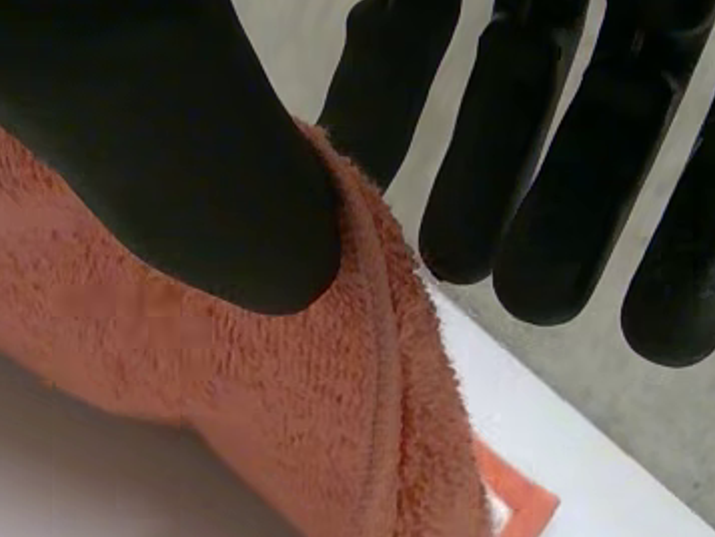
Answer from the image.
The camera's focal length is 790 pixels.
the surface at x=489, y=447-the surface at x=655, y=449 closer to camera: The surface at x=489, y=447
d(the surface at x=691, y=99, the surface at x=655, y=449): 0.28 metres
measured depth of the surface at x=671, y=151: 0.61 metres
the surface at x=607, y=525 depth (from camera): 0.49 metres
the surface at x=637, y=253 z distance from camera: 0.62 metres
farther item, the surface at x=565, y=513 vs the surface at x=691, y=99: The surface at x=691, y=99
